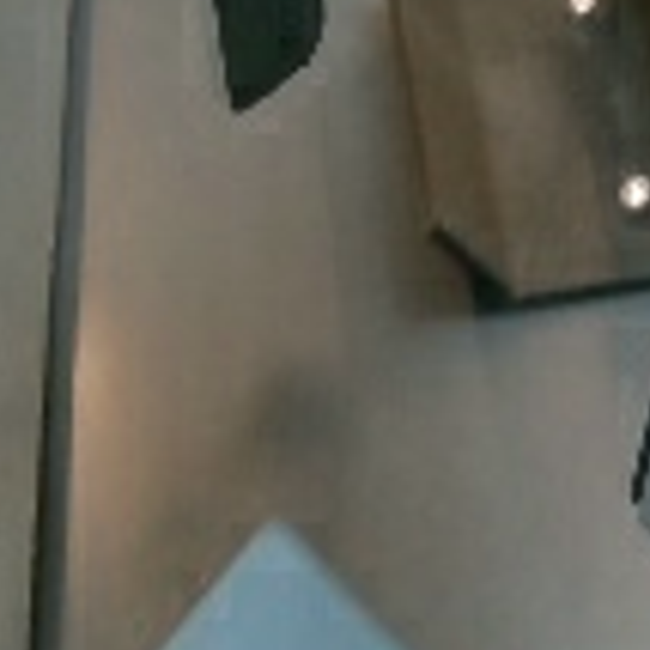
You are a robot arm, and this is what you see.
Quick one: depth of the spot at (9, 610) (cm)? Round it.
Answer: The camera is 26 cm from the spot at (9, 610).
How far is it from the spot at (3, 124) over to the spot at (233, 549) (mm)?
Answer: Close to 141 mm.
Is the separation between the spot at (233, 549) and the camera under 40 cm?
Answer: yep
